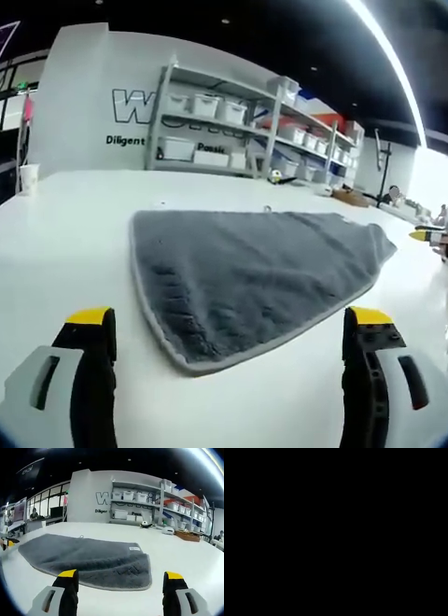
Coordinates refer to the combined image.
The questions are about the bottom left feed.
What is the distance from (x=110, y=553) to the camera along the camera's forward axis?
0.320 metres

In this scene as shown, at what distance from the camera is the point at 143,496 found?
74.32 inches

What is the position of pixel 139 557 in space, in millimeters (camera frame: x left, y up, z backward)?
(-91, -84, -248)

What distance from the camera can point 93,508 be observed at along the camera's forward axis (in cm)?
271.2

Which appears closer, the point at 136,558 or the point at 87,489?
the point at 136,558

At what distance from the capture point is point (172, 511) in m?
2.412

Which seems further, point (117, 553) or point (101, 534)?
point (101, 534)

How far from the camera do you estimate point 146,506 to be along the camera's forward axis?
8.204 ft

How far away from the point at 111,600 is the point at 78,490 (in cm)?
317.4

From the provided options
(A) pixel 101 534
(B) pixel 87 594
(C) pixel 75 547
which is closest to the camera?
(B) pixel 87 594

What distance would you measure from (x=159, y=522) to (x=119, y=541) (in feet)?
6.712

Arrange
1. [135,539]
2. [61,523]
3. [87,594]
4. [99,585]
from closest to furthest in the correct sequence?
[87,594], [99,585], [135,539], [61,523]

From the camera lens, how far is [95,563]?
22.2 cm

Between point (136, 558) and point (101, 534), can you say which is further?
point (101, 534)

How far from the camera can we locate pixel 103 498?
8.547ft

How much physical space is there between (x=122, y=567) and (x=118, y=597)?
0.297 feet

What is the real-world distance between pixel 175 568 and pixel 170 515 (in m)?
3.149

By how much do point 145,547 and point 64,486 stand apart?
4331 millimetres

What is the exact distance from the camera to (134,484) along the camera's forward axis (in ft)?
6.146

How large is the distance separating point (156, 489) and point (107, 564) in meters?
2.534

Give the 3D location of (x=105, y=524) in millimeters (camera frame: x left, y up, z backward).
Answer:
(83, 95, -1025)

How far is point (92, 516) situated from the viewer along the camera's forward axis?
9.159 feet

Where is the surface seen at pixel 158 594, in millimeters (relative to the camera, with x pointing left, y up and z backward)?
(-108, -149, -124)
